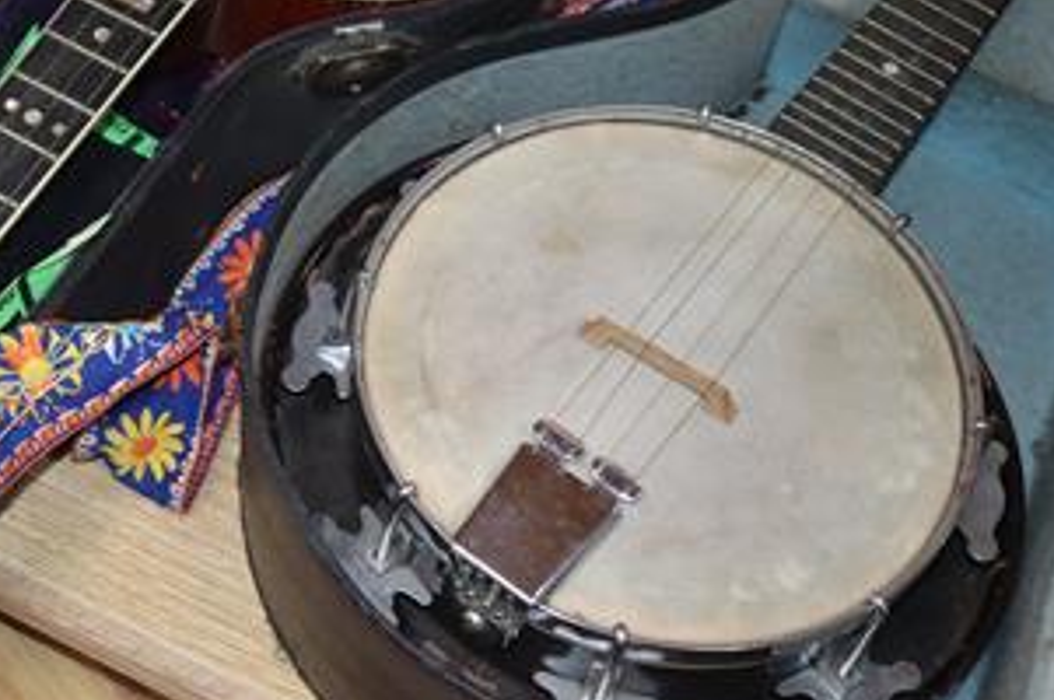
> Report the point-to-point distance between the banjo bridge at x=663, y=365 and the spot at pixel x=866, y=390. (Unit: cm)
6.6
> Give me the depth of the banjo bridge at x=663, y=365. (Unit: cm)
95.7
> Let me know the depth of the spot at pixel x=663, y=586. (Unit: cm)
91.3
> how far between the spot at pixel x=663, y=586 and the spot at pixel x=877, y=362
(Unit: cm)
11.1
